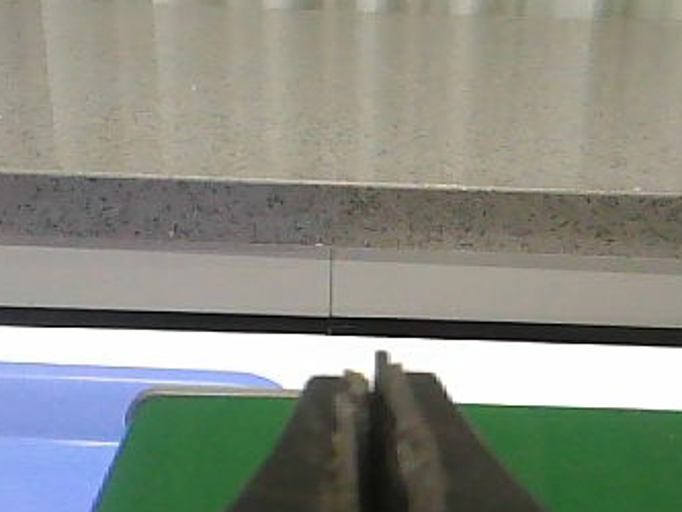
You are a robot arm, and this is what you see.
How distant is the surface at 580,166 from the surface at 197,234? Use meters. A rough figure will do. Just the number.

0.23

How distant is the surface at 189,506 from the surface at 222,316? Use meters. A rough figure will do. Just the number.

0.28

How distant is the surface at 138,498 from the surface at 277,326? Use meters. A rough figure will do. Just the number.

0.28

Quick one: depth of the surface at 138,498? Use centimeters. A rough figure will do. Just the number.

34

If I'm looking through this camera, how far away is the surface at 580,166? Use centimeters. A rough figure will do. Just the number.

60

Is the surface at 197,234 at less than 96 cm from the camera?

yep

